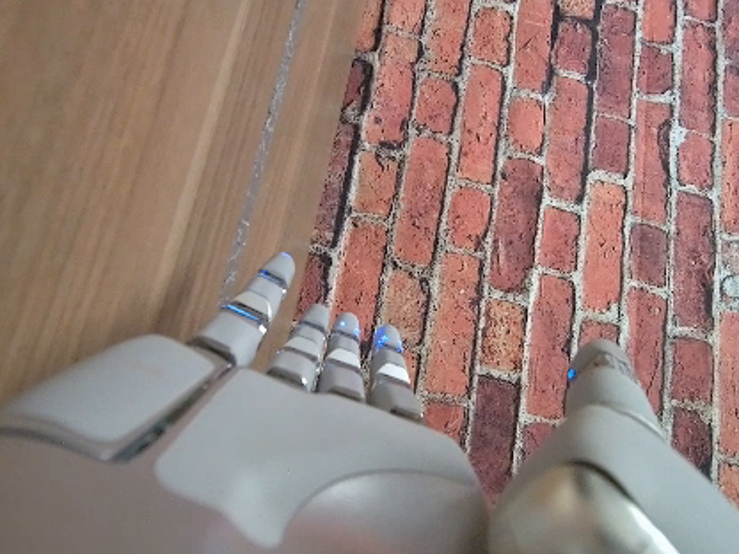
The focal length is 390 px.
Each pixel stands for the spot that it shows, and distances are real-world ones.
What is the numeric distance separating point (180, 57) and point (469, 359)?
1.465 ft

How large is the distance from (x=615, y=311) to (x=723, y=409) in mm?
190

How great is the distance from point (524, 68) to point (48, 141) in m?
0.660

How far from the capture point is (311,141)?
432 mm

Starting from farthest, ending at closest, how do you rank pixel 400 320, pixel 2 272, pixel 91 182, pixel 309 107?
pixel 400 320 > pixel 309 107 > pixel 91 182 > pixel 2 272

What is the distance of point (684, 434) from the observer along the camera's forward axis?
0.505 meters

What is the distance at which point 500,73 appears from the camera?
617mm

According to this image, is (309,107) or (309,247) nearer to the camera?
(309,107)

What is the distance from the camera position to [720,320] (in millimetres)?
544

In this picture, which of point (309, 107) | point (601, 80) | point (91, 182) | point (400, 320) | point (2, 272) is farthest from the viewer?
point (601, 80)

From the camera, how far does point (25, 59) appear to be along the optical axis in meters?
0.102

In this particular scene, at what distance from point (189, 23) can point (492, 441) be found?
1.616 feet

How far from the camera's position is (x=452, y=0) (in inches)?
25.44

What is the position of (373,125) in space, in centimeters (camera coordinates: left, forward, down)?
(-0.8, 58.8, -20.3)

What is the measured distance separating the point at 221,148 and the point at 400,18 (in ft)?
1.745

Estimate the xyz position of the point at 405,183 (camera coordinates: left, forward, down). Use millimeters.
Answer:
(-53, 567, -121)

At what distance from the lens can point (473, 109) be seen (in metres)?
0.601

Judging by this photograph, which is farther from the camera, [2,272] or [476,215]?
[476,215]

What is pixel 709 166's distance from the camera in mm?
597

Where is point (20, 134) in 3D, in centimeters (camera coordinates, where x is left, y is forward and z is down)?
(8.7, 10.4, -3.3)

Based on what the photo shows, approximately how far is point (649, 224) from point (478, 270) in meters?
0.269

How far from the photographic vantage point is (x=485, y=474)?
48.3 centimetres

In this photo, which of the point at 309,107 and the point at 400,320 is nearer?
the point at 309,107
